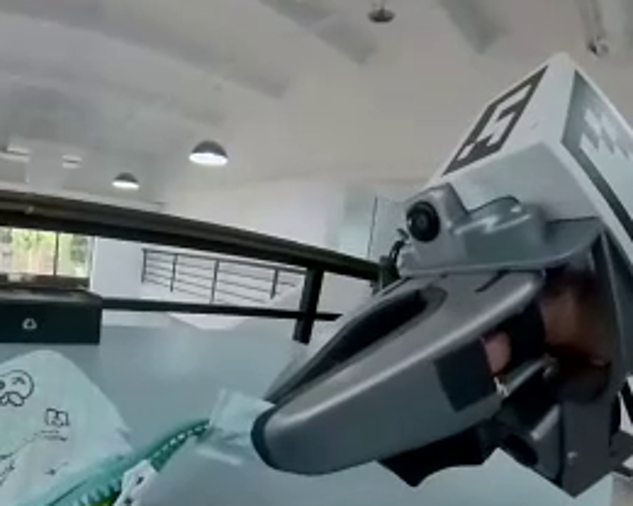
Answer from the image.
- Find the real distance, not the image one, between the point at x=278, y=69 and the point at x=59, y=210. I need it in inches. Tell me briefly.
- ~198.5in
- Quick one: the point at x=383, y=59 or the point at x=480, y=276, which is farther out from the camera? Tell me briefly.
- My answer is the point at x=383, y=59.
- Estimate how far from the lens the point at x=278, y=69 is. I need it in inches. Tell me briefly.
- Depth: 200.8in.
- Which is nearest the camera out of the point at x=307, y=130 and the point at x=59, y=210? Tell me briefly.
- The closer one is the point at x=59, y=210.
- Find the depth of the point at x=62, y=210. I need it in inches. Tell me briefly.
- The depth is 26.0in.
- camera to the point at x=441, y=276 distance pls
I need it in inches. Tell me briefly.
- 7.1in, roughly.
